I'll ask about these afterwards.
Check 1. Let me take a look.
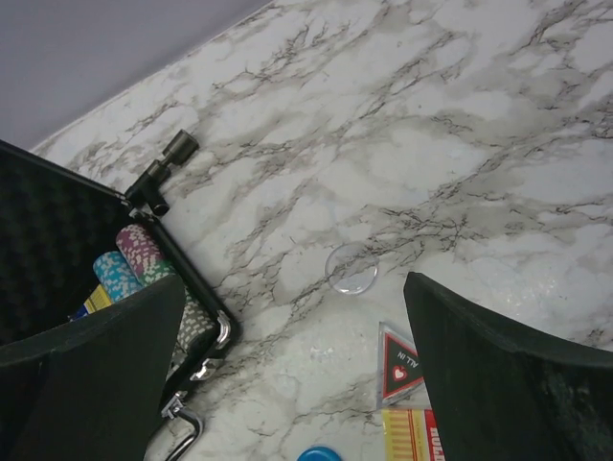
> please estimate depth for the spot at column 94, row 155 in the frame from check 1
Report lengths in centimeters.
58.6 centimeters
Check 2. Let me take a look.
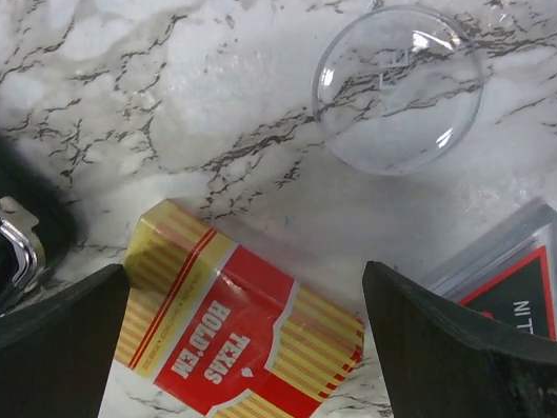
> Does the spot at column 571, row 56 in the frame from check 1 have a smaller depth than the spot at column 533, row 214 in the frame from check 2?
no
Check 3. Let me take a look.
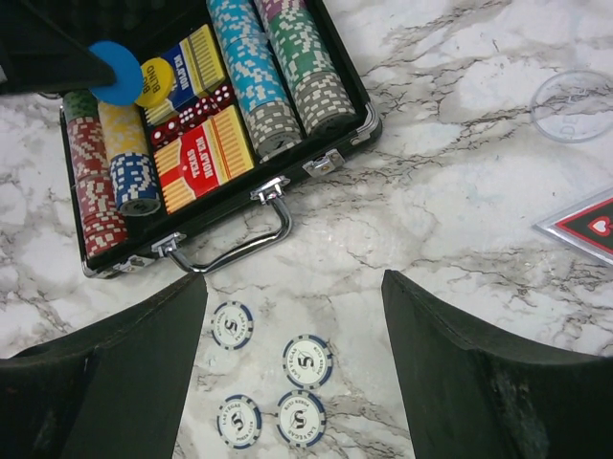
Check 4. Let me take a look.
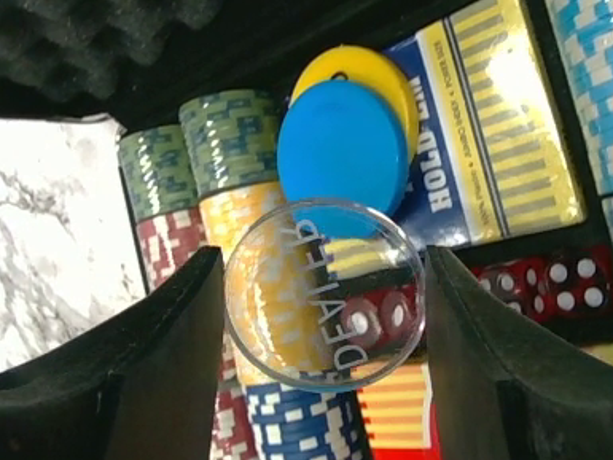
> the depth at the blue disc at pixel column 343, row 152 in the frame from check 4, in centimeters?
19.1 centimeters
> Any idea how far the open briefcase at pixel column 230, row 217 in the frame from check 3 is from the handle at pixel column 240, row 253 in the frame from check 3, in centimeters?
3.9 centimeters
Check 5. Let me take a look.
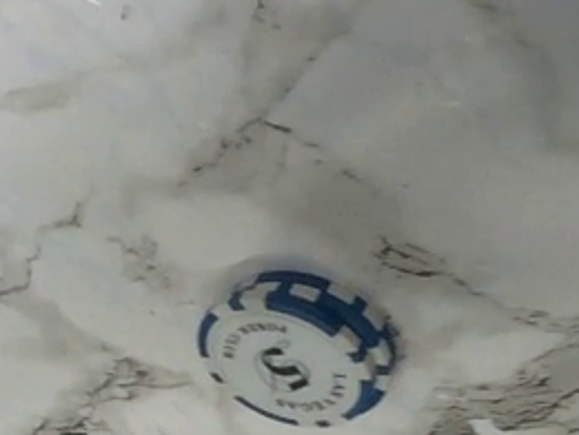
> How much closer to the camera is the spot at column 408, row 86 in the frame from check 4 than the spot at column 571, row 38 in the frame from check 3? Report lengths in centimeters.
7.7 centimeters
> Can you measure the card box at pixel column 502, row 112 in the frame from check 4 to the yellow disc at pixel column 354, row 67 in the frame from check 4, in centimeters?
4.9 centimeters
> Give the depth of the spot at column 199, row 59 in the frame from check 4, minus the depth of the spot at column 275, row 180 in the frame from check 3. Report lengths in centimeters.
-5.9 centimeters
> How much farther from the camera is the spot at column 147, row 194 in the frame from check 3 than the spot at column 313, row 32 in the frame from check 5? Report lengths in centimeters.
18.4 centimeters
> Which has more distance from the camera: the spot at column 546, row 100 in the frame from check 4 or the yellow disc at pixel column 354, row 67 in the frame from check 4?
the yellow disc at pixel column 354, row 67 in the frame from check 4
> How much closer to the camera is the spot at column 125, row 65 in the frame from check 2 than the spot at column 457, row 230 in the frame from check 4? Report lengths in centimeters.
3.4 centimeters
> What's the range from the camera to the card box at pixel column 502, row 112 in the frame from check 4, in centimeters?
16.5 centimeters
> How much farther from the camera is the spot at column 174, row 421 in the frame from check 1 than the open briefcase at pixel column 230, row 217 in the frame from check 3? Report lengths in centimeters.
5.9 centimeters
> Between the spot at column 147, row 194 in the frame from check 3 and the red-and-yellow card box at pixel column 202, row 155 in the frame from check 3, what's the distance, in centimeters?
6.1 centimeters
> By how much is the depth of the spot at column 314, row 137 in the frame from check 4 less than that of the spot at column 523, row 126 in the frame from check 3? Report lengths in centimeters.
6.1 centimeters
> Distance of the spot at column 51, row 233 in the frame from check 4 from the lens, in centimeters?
41.8 centimeters
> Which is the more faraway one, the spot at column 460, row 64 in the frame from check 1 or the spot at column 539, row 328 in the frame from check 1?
the spot at column 460, row 64 in the frame from check 1
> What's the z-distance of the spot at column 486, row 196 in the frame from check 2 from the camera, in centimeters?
13.7 centimeters
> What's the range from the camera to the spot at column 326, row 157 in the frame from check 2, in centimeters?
14.3 centimeters
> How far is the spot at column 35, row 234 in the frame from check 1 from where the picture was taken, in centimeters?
40.8 centimeters
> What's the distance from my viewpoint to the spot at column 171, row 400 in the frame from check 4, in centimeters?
9.5 centimeters
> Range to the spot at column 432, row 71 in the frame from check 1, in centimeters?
38.2 centimeters
